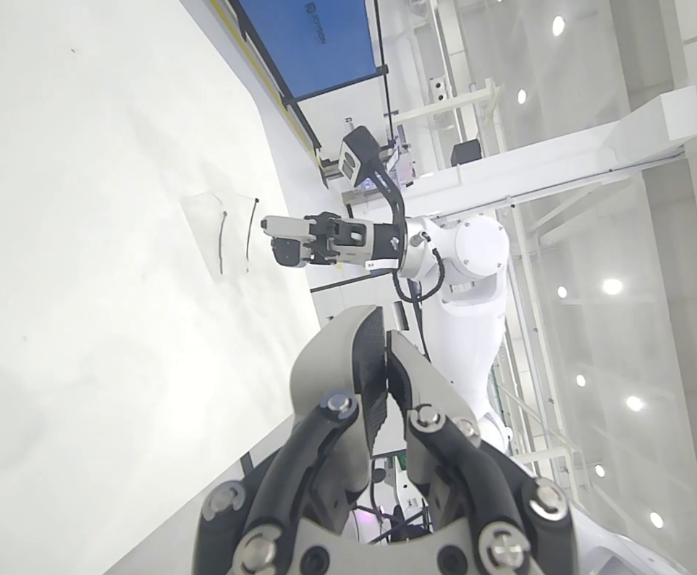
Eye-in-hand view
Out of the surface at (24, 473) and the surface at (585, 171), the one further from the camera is the surface at (585, 171).
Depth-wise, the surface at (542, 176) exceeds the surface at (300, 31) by 92 centimetres.
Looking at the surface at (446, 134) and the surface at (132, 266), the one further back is the surface at (446, 134).
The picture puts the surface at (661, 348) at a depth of 267 centimetres.
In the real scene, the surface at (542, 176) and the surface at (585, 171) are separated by 33 centimetres, point to point.
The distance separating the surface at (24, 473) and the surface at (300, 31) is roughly 223 centimetres.
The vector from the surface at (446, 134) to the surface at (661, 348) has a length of 334 centimetres.
